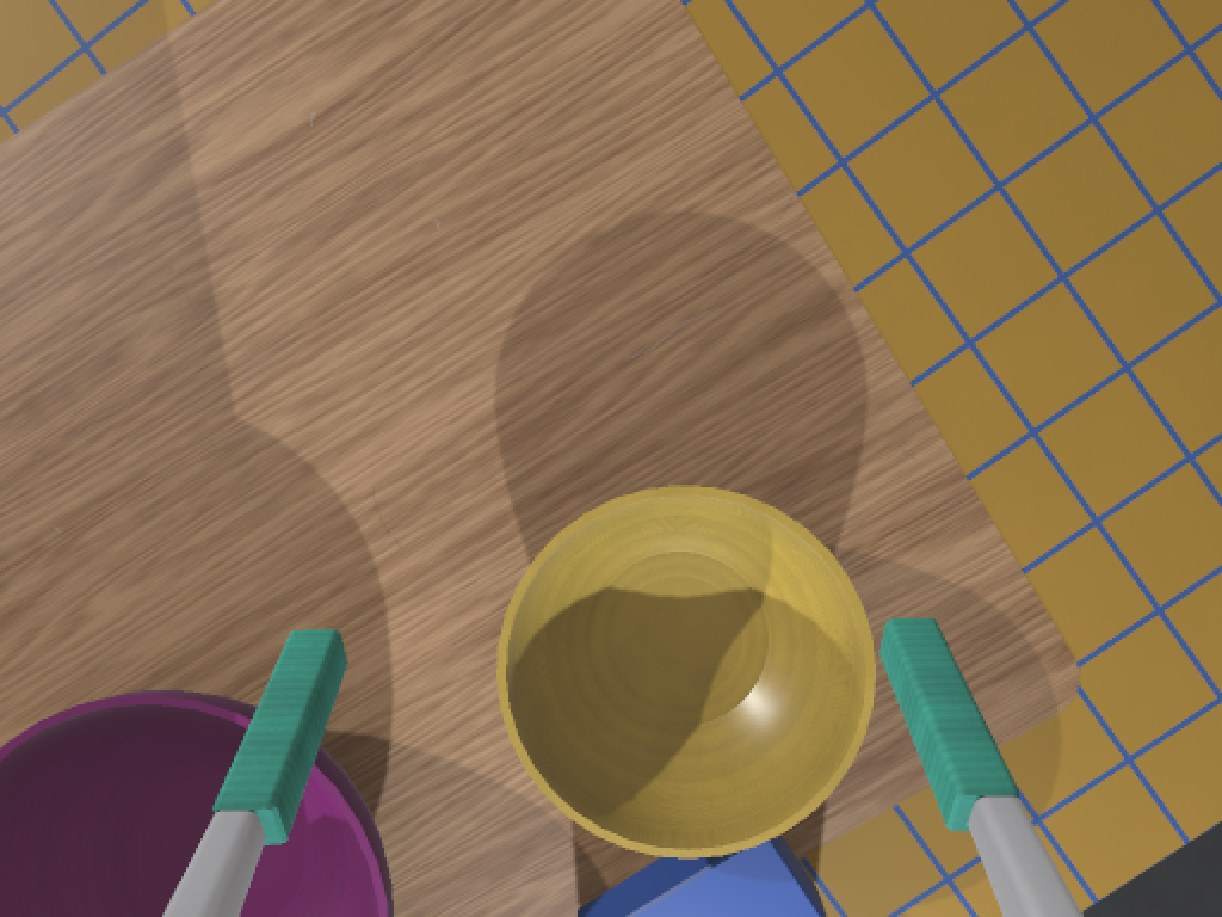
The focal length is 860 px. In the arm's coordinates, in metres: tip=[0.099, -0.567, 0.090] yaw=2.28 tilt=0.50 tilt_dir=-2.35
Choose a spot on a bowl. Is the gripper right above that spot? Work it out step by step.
Bowl: at (686, 672)
Spot straight below the gripper: (631, 517)
Offset right in the picture ~ 0.019 m
Offset up in the picture ~ -0.060 m
Picture right, in the arm's axes = (cos(yaw), sin(yaw)) = (cos(2.28), sin(2.28)) = (-0.651, 0.759)
Picture up, in the arm's axes = (-sin(yaw), cos(yaw)) = (-0.759, -0.651)
Move = offset right * picture right + offset up * picture up = 0.019 * (-0.651, 0.759) + (-0.060) * (-0.759, -0.651) = (0.033, 0.053) m
New position = tip + move = (0.099, -0.567) + (0.033, 0.053) = (0.132, -0.514) m
Length of the move = sqrt(0.033**2 + 0.053**2) = 0.062 m
Lined up (within 0.02 m)? 0.062 >= 0.02, so no
